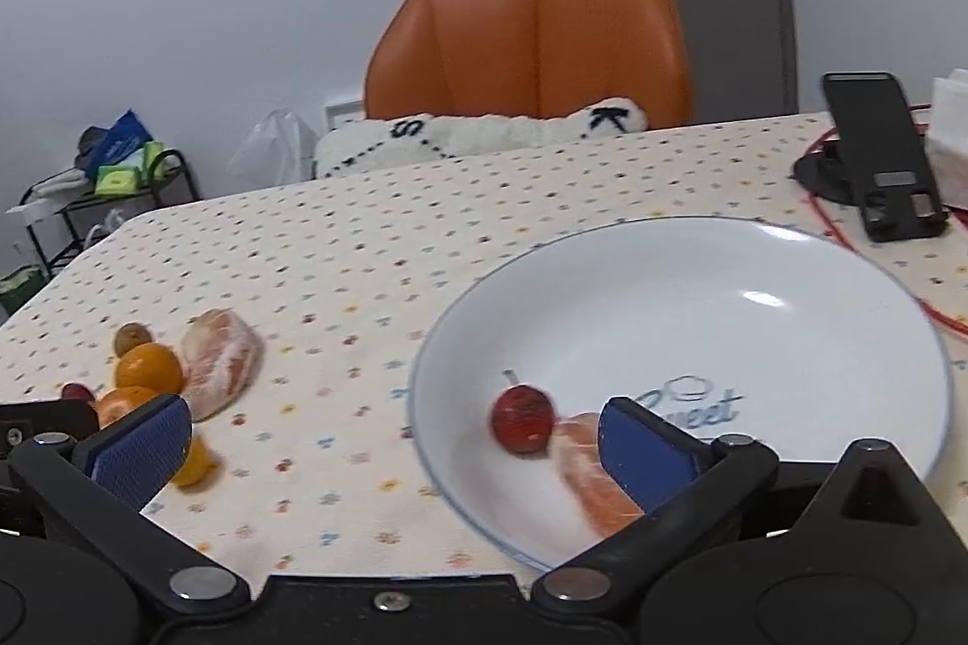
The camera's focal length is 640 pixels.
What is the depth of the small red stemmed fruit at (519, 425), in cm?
23.4
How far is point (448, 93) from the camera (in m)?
0.891
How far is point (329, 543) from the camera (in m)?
0.220
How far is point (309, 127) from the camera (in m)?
1.745
